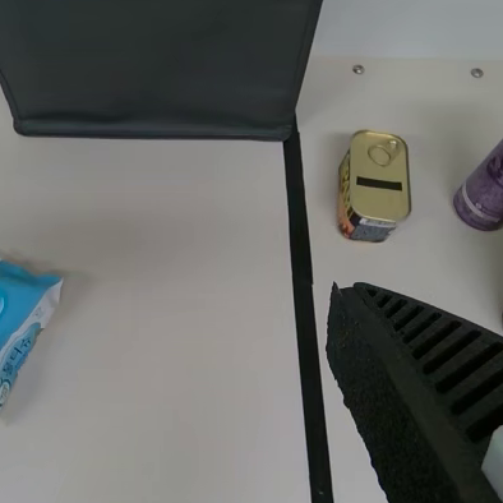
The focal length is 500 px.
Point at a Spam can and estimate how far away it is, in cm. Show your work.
Location: (374, 174)
Edge pixels: (374, 132), (374, 240)
Span in pixels = 240 - 132 = 108 px
Actual span: about 10.8 cm
Distance = focal length * actual span / span in pixels = 500 * 10.8 / 108 = 50.0 cm
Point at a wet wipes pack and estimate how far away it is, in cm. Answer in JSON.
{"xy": [17, 298], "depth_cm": 41.1}
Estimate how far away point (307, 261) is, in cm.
48.0
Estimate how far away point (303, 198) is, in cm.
50.9
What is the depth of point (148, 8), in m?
0.403
